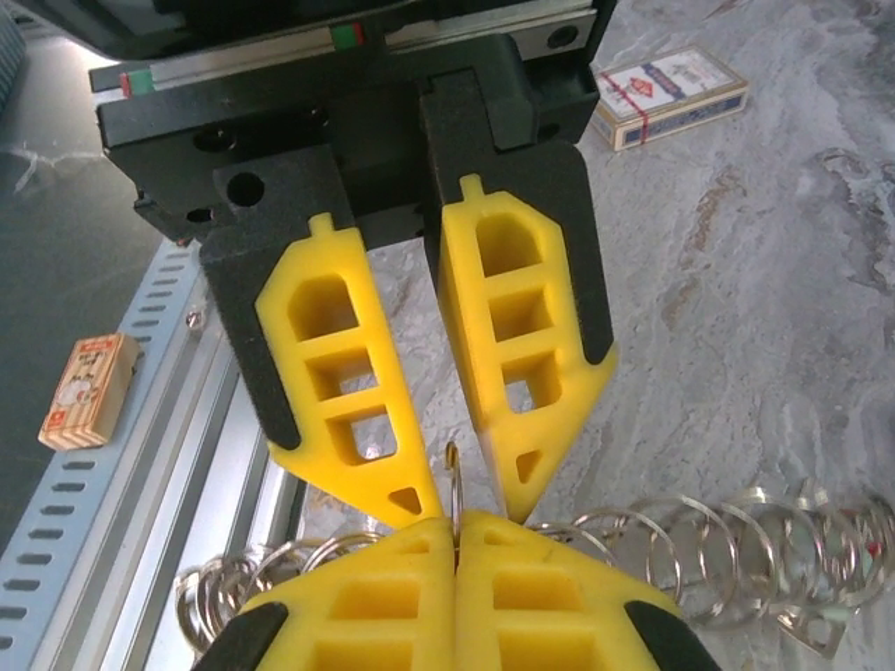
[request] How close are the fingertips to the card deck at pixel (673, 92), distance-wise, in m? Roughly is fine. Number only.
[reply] 0.33
